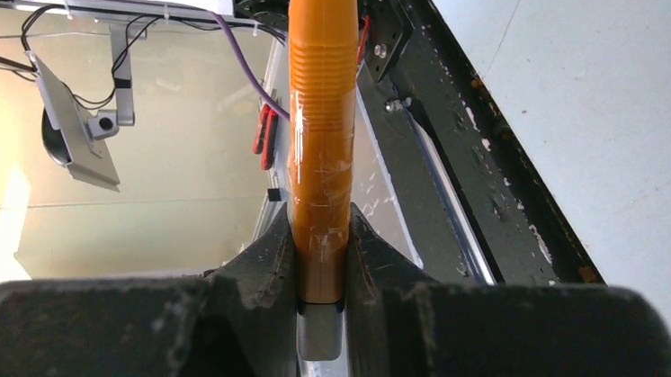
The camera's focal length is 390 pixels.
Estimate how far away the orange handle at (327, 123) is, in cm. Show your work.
Actual size ≈ 1.5 cm
Endpoints: (291, 123), (354, 124)
Size in the image = √((354 - 291)² + (124 - 123)²) = 63 px
Depth = focal length · actual size / size in the image = 390 · 1.5 / 63 = 9.3 cm
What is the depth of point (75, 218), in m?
1.505
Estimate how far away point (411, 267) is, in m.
0.084
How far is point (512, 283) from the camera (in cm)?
24.4
